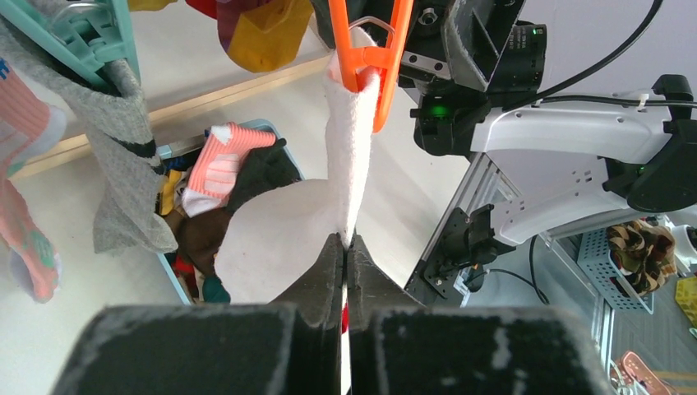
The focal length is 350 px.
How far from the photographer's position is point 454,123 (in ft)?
1.202

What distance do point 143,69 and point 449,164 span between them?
622 millimetres

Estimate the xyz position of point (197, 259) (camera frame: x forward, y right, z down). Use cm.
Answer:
(41.0, -17.8, 7.1)

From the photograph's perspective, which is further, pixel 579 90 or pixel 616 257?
pixel 616 257

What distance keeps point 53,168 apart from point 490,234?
0.621m

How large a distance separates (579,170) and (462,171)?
37.0cm

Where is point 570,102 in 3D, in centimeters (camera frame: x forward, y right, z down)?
(36.5, 22.9, -10.0)

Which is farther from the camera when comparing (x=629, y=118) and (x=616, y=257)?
(x=616, y=257)

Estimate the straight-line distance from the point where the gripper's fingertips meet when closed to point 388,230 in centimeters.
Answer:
51.7

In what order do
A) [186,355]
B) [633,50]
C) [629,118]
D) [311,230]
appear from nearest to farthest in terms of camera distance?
1. [186,355]
2. [311,230]
3. [629,118]
4. [633,50]

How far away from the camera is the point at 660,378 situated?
2115 mm

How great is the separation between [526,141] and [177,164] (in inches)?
16.22

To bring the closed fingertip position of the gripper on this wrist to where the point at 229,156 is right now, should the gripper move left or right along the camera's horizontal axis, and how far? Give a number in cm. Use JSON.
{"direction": "left", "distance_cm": 15.2}

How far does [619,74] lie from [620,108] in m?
0.385

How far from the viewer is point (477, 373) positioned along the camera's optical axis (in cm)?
3.1

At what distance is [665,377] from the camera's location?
2.137 m

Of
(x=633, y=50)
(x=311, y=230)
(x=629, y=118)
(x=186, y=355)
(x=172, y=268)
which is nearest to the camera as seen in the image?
(x=186, y=355)

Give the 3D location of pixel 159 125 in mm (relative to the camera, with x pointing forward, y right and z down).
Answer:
(509, -277, -106)

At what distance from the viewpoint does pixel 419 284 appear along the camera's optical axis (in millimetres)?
650

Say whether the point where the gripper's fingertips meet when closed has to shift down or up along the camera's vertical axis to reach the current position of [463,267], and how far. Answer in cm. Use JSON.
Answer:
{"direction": "down", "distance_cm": 11.6}

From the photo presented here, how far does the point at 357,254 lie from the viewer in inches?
4.61

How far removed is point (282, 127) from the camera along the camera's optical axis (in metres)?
0.616

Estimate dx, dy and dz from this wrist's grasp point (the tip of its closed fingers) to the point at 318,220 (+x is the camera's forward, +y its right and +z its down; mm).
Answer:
(0, -12, -8)

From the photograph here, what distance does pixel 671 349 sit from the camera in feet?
8.291

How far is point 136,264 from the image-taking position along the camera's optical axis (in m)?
0.438

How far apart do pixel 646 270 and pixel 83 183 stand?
1.169m

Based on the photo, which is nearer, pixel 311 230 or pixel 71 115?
pixel 311 230
